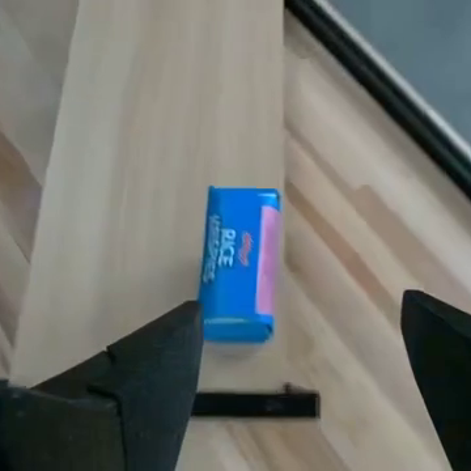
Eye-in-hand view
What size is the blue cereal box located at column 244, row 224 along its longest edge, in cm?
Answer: 7.3 centimetres end to end.
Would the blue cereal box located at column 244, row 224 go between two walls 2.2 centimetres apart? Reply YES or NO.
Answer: NO.
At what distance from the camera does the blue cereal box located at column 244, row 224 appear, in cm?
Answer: Around 20.3 centimetres.
